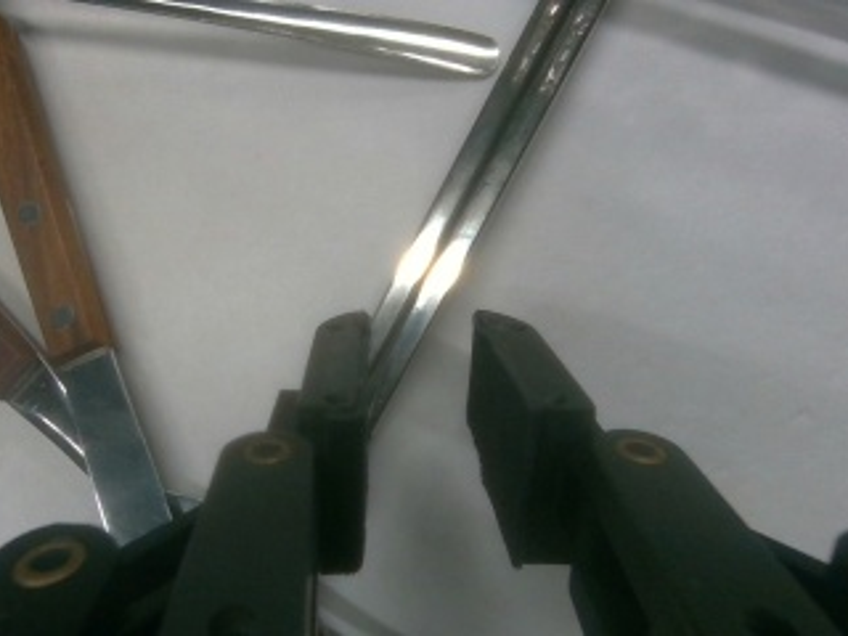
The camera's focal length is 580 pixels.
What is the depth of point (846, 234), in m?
0.115
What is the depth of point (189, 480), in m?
0.127
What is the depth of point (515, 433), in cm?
7.2
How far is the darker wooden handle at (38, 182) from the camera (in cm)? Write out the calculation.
Real span ≈ 1.6 cm
Endpoints: (0, 195), (63, 175)
Apparent span = √((63 − 0)² + (195 − 175)²) = 66 px
Depth = focal length × real span / apparent span = 580 × 1.6 / 66 = 14.1 cm
